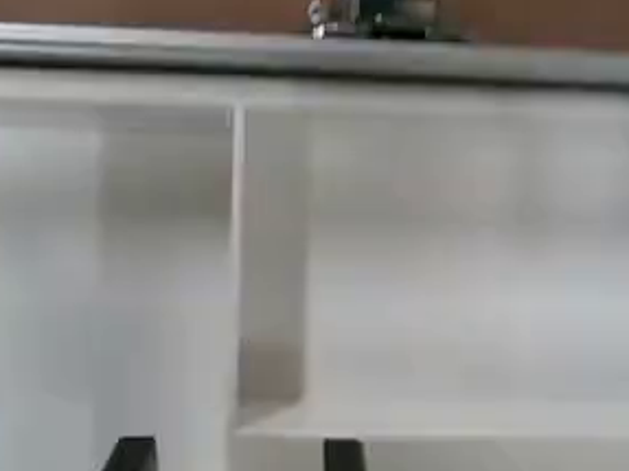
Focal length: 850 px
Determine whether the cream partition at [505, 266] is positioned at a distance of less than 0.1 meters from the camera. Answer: no
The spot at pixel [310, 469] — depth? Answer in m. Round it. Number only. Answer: 0.21
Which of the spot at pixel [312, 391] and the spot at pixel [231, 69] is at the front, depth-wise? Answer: spot at pixel [231, 69]
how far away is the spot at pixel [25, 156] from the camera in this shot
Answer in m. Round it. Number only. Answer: 0.20
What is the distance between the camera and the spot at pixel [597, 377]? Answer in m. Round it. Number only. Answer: 0.21
